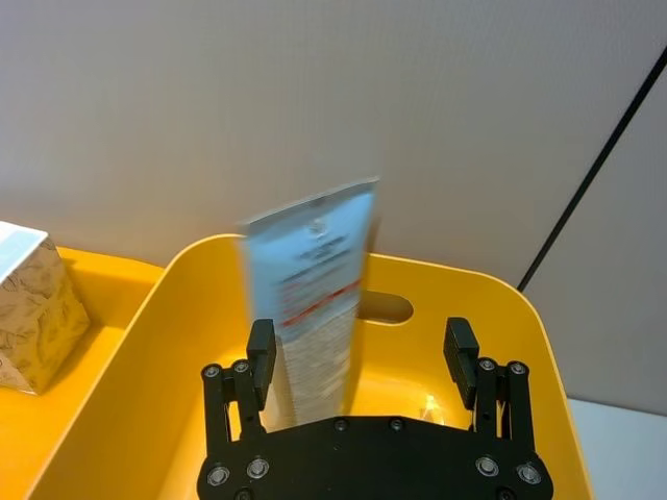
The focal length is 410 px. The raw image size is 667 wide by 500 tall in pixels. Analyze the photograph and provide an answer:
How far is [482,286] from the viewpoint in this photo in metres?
0.236

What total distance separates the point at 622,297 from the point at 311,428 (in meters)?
0.209

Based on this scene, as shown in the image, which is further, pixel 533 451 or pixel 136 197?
pixel 136 197

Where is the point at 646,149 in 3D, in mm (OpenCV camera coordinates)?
(133, -43, 173)

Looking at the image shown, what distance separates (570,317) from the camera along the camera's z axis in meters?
0.254

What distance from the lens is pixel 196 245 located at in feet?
0.755

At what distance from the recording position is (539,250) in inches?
8.76

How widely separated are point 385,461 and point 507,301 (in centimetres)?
15.0

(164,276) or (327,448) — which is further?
(164,276)

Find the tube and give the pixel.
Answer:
(314, 282)

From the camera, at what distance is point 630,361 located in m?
0.274

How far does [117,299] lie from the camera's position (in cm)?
28.8

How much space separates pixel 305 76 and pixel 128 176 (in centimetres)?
12.4

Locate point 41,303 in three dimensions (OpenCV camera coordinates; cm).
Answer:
(-18.2, 3.3, 25.1)

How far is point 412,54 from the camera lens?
6.40 inches

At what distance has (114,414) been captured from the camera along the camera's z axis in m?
0.186

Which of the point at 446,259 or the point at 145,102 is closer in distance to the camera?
the point at 145,102

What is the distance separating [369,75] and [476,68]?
1.69 inches
